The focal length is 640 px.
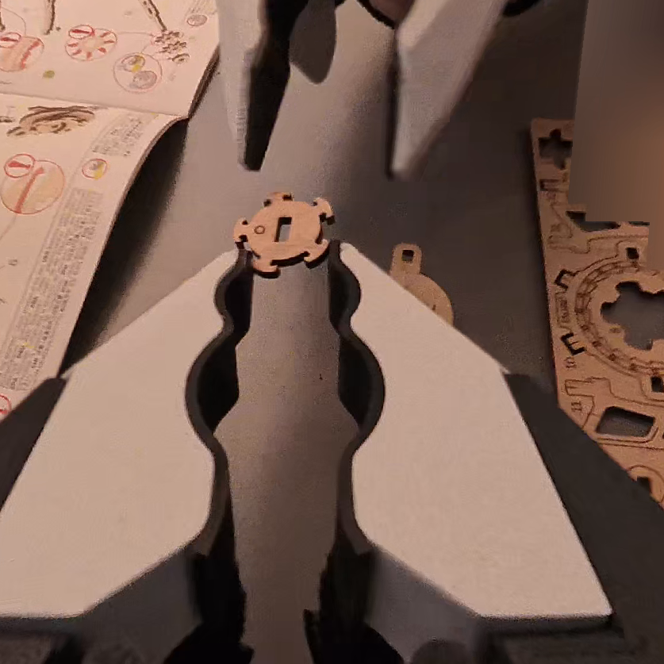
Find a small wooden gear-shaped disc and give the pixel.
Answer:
(283, 230)

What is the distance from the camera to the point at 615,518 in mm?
76

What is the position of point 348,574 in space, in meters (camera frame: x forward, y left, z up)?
(0.077, -0.002, -0.029)

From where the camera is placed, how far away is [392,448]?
0.084 m

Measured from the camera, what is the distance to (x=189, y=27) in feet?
0.887

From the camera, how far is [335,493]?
179 mm

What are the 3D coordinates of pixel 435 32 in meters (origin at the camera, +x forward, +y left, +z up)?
(0.132, -0.021, 0.063)

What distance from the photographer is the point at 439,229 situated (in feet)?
0.716

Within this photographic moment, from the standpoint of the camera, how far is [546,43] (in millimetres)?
262

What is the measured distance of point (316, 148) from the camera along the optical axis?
238 mm

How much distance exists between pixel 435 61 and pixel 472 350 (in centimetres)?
6.7

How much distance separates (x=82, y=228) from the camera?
0.203 meters
